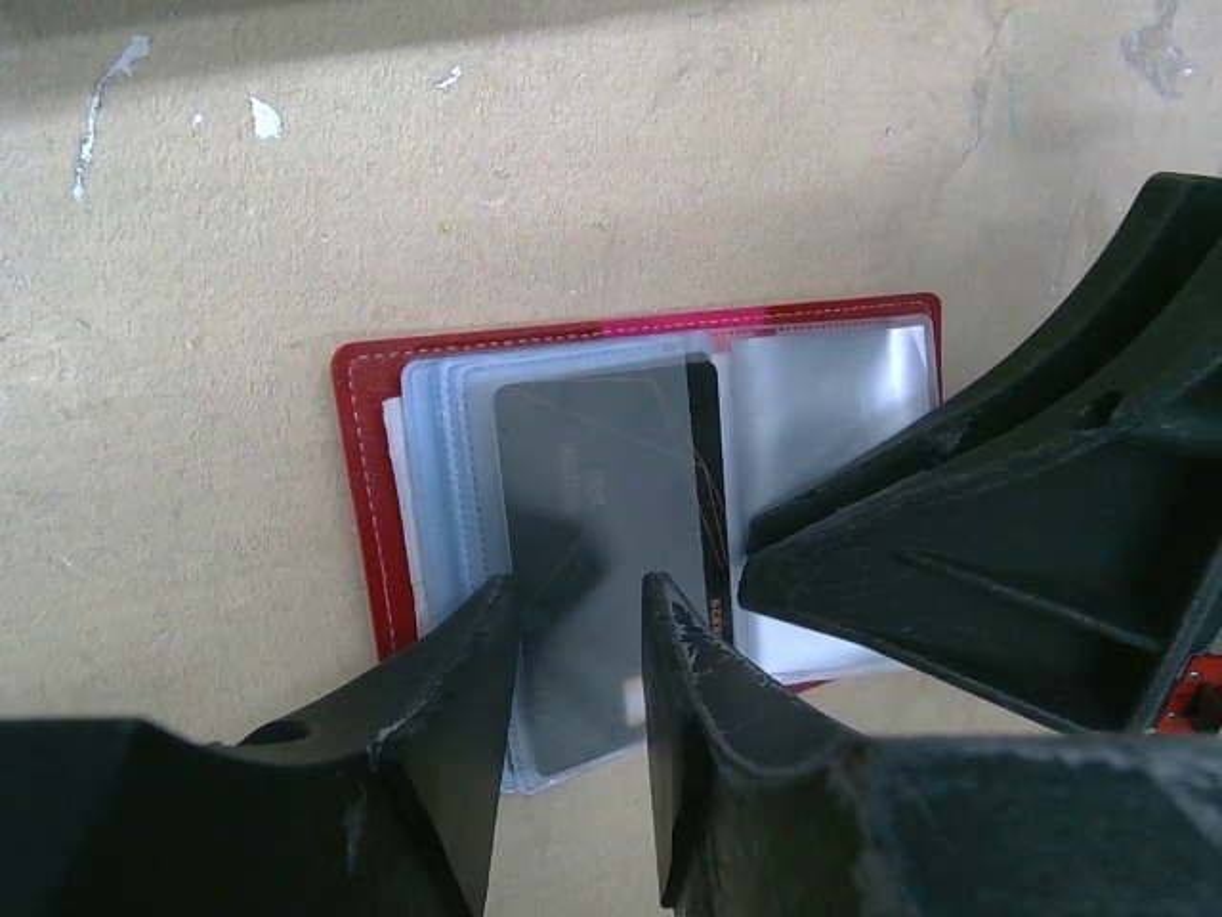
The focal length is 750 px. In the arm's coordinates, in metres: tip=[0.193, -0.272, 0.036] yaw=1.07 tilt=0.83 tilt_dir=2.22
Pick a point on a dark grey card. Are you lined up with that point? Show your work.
Dark grey card: pixel (594, 497)
Going straight down, the gripper lands at: (562, 579)
Offset right in the image ≈ 0.008 m
Offset up in the image ≈ 0.017 m
Image right, in the arm's axes = (cos(yaw), sin(yaw)) = (cos(1.07), sin(1.07)) = (0.480, 0.877)
Image up, in the arm's axes = (-sin(yaw), cos(yaw)) = (-0.877, 0.480)
Move = offset right × image right + offset up × image up = 0.008 × (0.480, 0.877) + 0.017 × (-0.877, 0.480) = (-0.011, 0.015) m
New position = tip + move = (0.193, -0.272) + (-0.011, 0.015) = (0.182, -0.257) m
Length of the move = √((-0.011)² + 0.015²) = 0.019 m
Lined up (within 0.02 m)? 0.019 < 0.02, so yes
